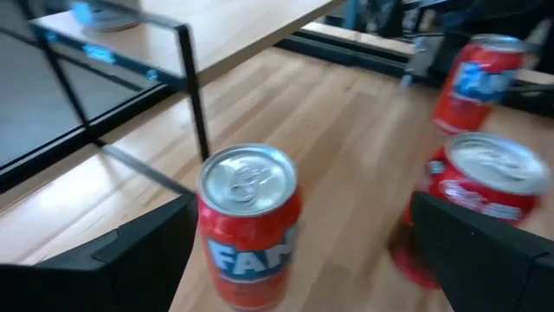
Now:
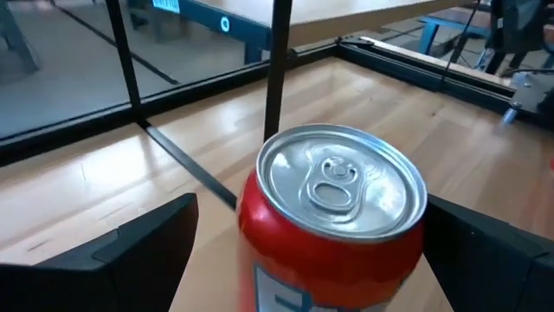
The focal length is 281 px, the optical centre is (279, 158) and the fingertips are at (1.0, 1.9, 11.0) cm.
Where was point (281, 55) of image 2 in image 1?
[197, 95]
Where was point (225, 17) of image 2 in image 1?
[152, 69]
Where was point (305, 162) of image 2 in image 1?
[227, 173]
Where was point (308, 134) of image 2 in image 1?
[228, 153]
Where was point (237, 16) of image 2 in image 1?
[161, 69]
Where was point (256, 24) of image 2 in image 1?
[174, 75]
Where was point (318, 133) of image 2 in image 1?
[235, 151]
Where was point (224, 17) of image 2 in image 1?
[151, 69]
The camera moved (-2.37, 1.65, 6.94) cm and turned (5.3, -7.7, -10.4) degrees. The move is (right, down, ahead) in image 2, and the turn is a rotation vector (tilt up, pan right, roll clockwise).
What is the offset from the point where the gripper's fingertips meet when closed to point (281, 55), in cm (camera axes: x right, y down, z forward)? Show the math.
Match in image 1: (197, 95)
Lens distortion: small
With the camera's turn undone = (197, 95) rotated by (-5.3, 7.7, 10.4) degrees = (247, 113)
Shift in y = 113 − 55 = 58 px
Pixels from centre = 113 − 158 = -45 px
Depth = (focal length × move down − pixels from centre × move ahead) ÷ shift = (281 × 1.65 − (-45) × 6.94) ÷ 58 = (463.65 − (-312.3)) ÷ 58 = 775.95 ÷ 58 = 13.4 cm
Right of the camera = (x − centre x) × depth ÷ focal length = (281 − 279) × 13.4 ÷ 281 = 0.1 cm
Down from the camera = (y − centre y) × depth ÷ focal length = (55 − 158) × 13.4 ÷ 281 = -4.9 cm
From the fingertips = (right, down, depth) − fingertips = (0.1, -4.9, 13.4) − (1.0, 1.9, 11.0) = (-0.9, -6.8, 2.4) cm
Between the fingers? no
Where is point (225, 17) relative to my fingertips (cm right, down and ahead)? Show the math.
Match in image 1: (152, 69)
Lens distortion: small
With the camera's turn undone = (152, 69) rotated by (-5.3, 7.7, 10.4) degrees = (212, 84)
Shift in y = 84 − 17 = 67 px
Pixels from centre = 84 − 158 = -74 px
Depth = (focal length × move down − pixels from centre × move ahead) ÷ shift = (281 × 1.65 − (-74) × 6.94) ÷ 67 = (463.65 − (-513.56)) ÷ 67 = 977.21 ÷ 67 = 14.6 cm
Right of the camera = (x − centre x) × depth ÷ focal length = (225 − 279) × 14.6 ÷ 281 = -2.8 cm
Down from the camera = (y − centre y) × depth ÷ focal length = (17 − 158) × 14.6 ÷ 281 = -7.3 cm
From the fingertips = (right, down, depth) − fingertips = (-2.8, -7.3, 14.6) − (1.0, 1.9, 11.0) = (-3.8, -9.2, 3.6) cm
Between the fingers? no
